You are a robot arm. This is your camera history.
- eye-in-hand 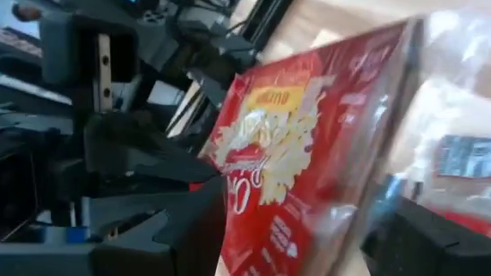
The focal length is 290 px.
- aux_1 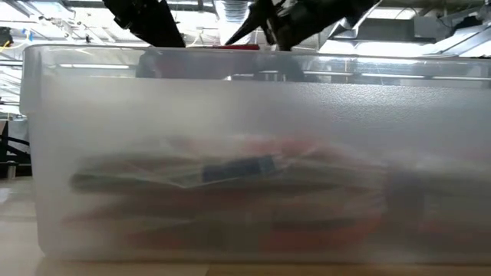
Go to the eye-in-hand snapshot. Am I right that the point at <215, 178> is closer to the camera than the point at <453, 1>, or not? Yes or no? yes
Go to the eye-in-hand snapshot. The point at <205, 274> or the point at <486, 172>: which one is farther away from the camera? point at <486, 172>
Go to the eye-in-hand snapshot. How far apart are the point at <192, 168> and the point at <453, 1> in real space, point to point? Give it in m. 0.299
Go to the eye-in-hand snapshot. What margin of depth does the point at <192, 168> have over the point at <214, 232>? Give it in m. 0.076
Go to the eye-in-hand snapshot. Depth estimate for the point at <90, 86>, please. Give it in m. 0.187
